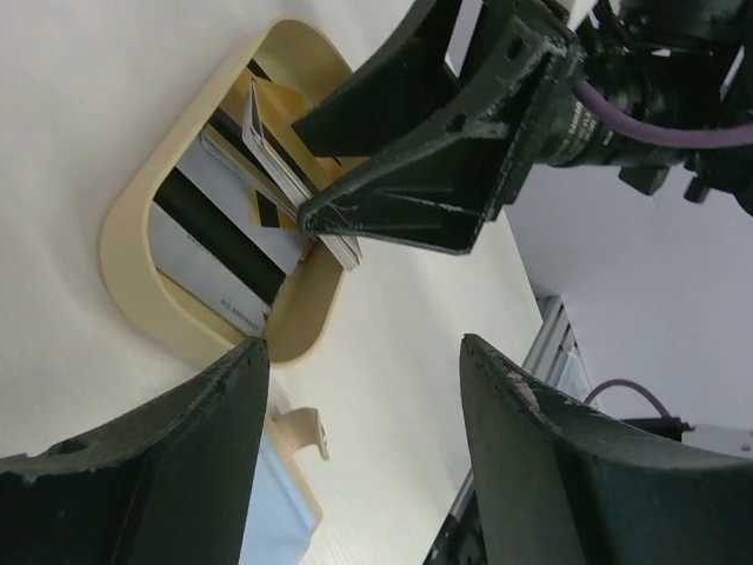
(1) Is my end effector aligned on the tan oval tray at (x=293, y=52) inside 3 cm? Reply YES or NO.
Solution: NO
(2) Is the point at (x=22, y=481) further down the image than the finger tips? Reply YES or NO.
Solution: YES.
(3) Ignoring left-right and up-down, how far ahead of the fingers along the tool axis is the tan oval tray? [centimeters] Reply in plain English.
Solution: Along the gripper's pointing direction, the tan oval tray lies ahead of the fingertips by 20.9 cm.
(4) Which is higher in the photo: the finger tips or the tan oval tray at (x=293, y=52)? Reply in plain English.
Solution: In the photo, the tan oval tray at (x=293, y=52) appears higher than the finger tips.
